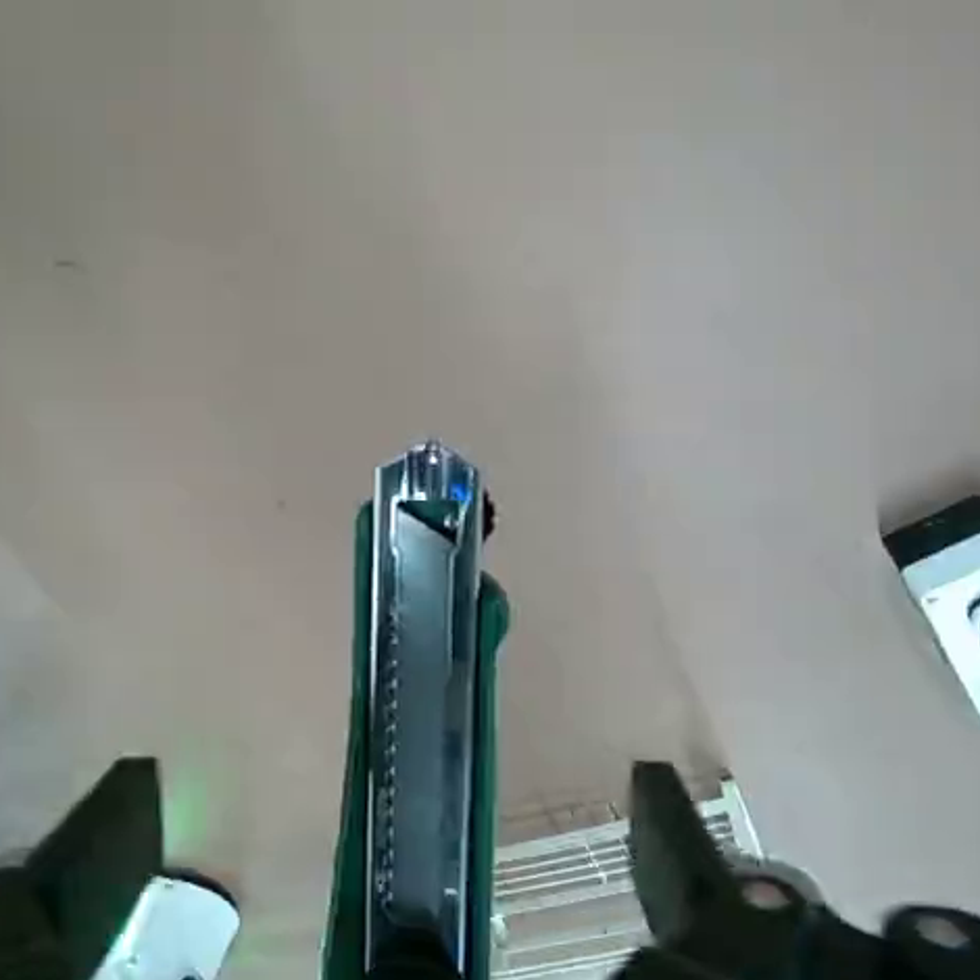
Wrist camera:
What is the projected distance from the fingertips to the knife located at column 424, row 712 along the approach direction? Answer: 14 millimetres.
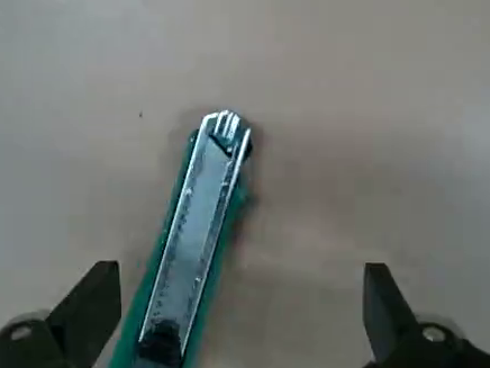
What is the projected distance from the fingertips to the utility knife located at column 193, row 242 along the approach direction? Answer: 26 millimetres.
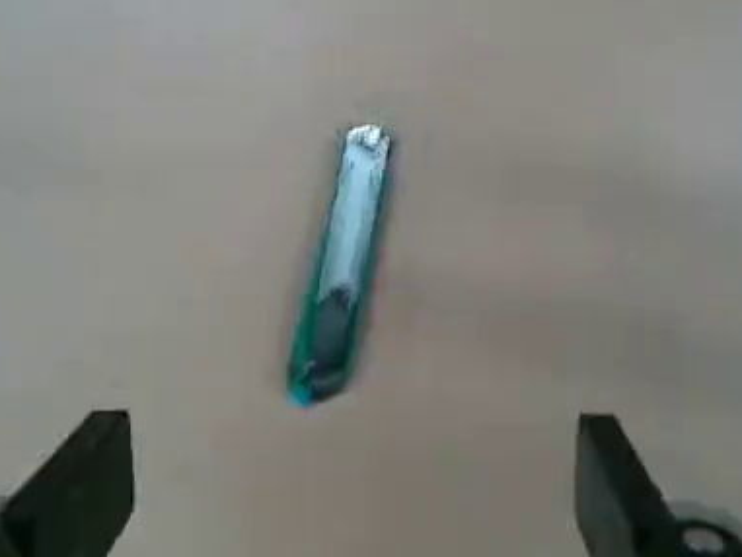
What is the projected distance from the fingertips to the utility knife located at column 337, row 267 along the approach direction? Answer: 279 millimetres.
